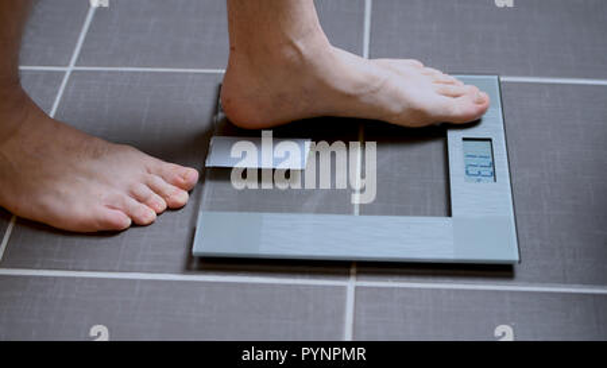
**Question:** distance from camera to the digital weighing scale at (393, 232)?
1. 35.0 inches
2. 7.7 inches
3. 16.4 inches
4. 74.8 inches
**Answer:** 1.

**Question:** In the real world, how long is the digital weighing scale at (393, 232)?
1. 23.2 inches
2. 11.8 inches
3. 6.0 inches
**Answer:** 2.

